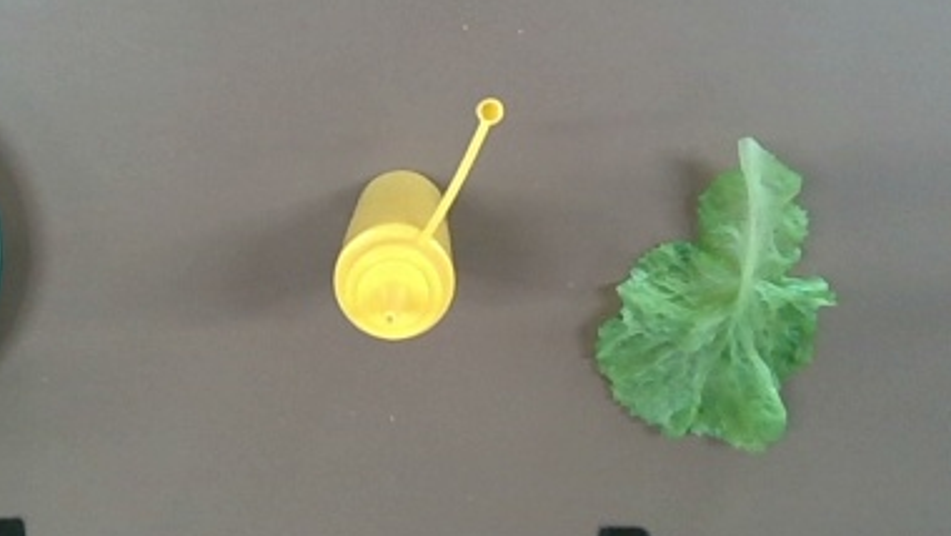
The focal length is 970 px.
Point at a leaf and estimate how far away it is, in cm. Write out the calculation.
Pixel: (714, 326)
Opposite edges: (668, 434), (786, 168)
Span in pixels = √((786 − 668)² + (434 − 168)²) = 291 px
Physical span ≈ 15.7 cm
Depth = focal length × physical span ÷ span in pixels = 970 × 15.7 ÷ 291 = 52.3 cm
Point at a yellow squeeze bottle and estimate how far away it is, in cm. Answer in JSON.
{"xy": [391, 271], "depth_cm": 37.0}
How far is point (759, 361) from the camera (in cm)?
51.1
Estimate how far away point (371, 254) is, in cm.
37.7
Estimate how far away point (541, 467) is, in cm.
54.5
